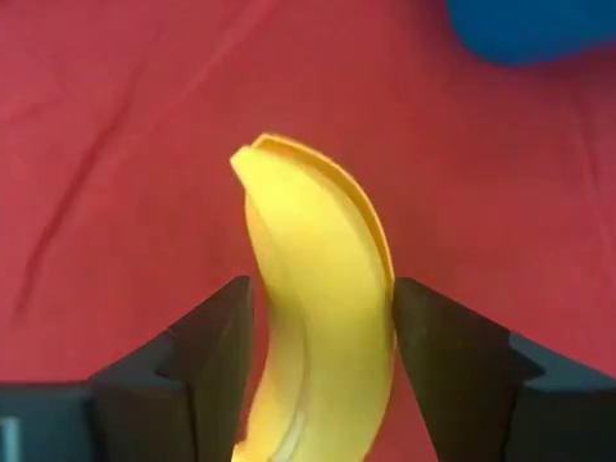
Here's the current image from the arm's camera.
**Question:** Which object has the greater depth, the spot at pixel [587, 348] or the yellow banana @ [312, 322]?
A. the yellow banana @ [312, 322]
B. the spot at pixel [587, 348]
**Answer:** B.

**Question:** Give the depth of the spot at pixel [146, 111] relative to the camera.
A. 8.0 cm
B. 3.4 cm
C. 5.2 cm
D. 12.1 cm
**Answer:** D.

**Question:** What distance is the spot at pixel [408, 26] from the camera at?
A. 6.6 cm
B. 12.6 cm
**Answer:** B.

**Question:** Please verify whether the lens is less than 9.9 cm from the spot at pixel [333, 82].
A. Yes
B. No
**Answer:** B.

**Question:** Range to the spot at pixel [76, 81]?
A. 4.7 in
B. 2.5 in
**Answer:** A.

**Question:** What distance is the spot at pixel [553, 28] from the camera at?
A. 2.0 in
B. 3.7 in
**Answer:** B.

